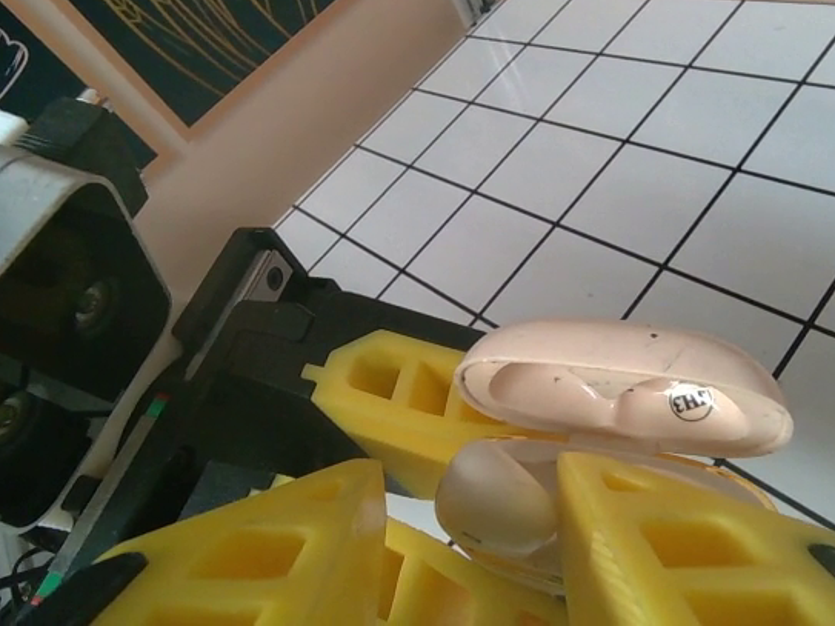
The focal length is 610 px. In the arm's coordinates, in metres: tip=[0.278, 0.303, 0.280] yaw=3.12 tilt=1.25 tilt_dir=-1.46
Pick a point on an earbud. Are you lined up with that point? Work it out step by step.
Earbud: at (494, 509)
Where the gripper would land, going straight down: (471, 487)
Offset right in the image ~ 0.004 m
Offset up in the image ~ -0.004 m
Image right, in the arm's axes = (cos(yaw), sin(yaw)) = (cos(3.12), sin(3.12)) = (-1.000, 0.022)
Image up, in the arm's axes = (-sin(yaw), cos(yaw)) = (-0.022, -1.000)
Move = offset right * image right + offset up * image up = 0.004 * (-1.000, 0.022) + (-0.004) * (-0.022, -1.000) = (-0.004, 0.004) m
Target = tip + move = (0.278, 0.303) + (-0.004, 0.004) = (0.274, 0.307) m
Length of the move = sqrt((-0.004)**2 + 0.004**2) = 0.006 m
Lined up (within 0.02 m)? 0.006 < 0.02, so yes
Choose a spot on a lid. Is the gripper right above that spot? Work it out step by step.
Lid: at (609, 383)
Where the gripper would land, going straight down: (471, 487)
Offset right in the image ~ 0.024 m
Offset up in the image ~ 0.014 m
Image right, in the arm's axes = (cos(yaw), sin(yaw)) = (cos(3.12), sin(3.12)) = (-1.000, 0.022)
Image up, in the arm's axes = (-sin(yaw), cos(yaw)) = (-0.022, -1.000)
Move = offset right * image right + offset up * image up = 0.024 * (-1.000, 0.022) + 0.014 * (-0.022, -1.000) = (-0.024, -0.013) m
Target = tip + move = (0.278, 0.303) + (-0.024, -0.013) = (0.254, 0.290) m
Length of the move = sqrt((-0.024)**2 + (-0.013)**2) = 0.027 m
Lined up (within 0.02 m)? 0.027 >= 0.02, so no
